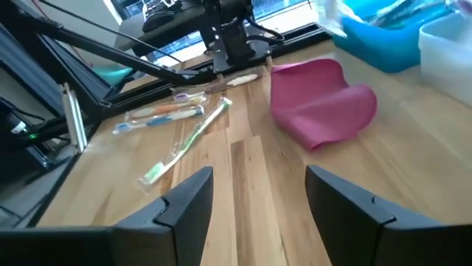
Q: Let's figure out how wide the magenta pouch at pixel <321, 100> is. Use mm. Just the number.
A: 128
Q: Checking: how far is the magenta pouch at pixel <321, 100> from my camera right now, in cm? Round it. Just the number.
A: 31
